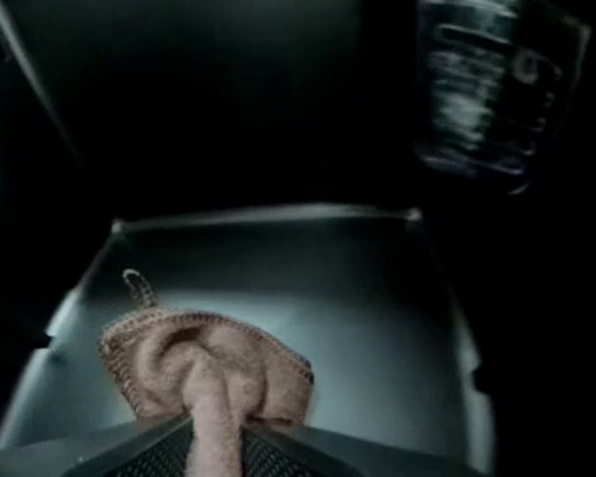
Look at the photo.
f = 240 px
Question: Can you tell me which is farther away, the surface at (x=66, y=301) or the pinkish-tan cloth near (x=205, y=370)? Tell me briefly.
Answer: The surface at (x=66, y=301) sits farther back.

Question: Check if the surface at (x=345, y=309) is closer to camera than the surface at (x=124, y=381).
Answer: nope

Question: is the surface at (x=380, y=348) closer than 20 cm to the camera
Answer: yep

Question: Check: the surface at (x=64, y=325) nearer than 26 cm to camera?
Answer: yep

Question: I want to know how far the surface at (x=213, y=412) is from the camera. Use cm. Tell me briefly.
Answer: I'd estimate 8.0 cm.

